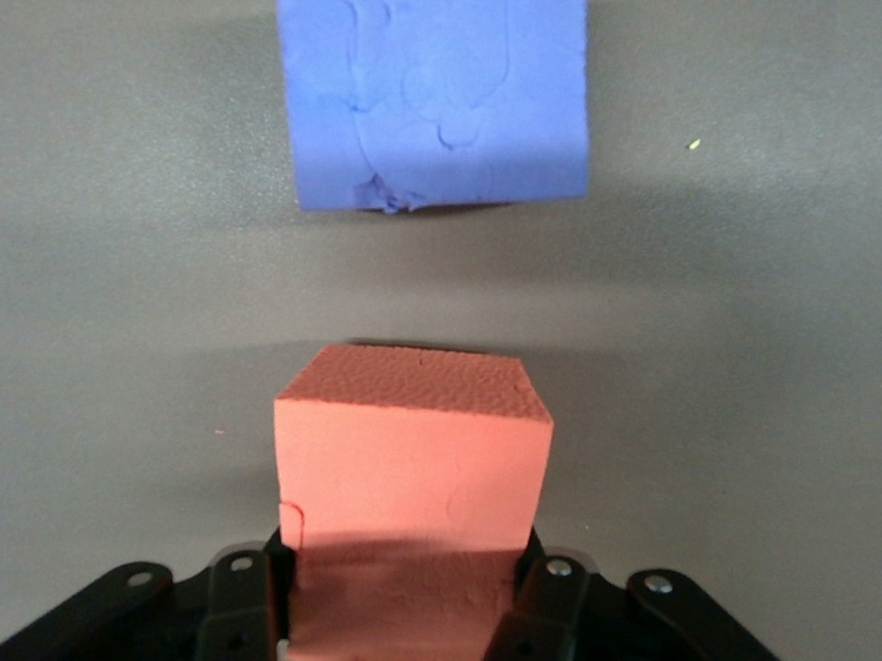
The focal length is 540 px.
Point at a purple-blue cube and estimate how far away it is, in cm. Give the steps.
Position in the image: (434, 97)
Edge pixels: (285, 106), (586, 106)
Apparent size = 586 - 285 = 301 px
Real size ≈ 6.1 cm
Distance from the camera = focal length × real size / apparent size = 540 × 6.1 / 301 = 10.9 cm
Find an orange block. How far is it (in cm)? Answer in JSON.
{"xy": [414, 455], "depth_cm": 11.4}
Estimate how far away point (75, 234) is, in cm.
17.0
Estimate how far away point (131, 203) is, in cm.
16.8
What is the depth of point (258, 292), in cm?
17.5
